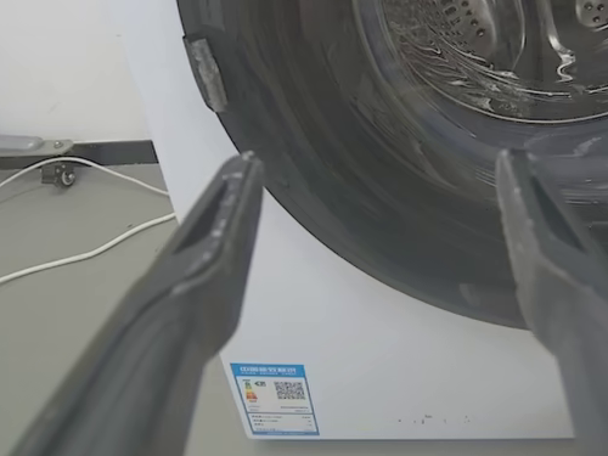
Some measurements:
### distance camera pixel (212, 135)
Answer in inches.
16.7

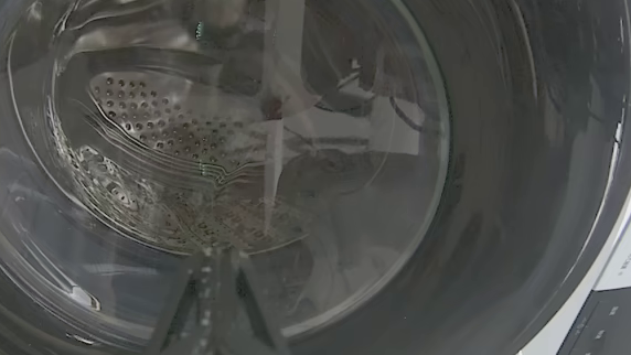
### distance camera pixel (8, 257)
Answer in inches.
14.0

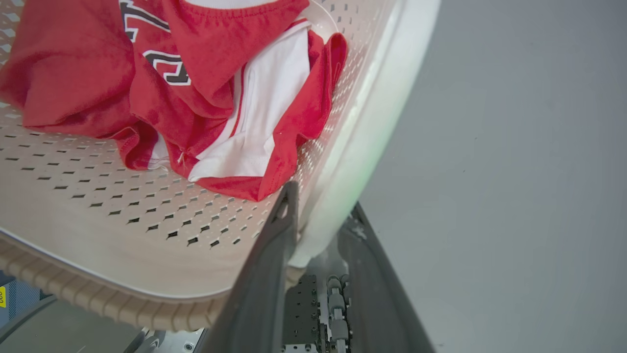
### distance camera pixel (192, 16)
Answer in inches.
7.1

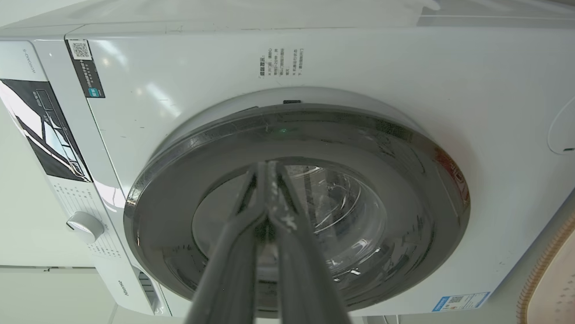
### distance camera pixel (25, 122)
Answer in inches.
13.0

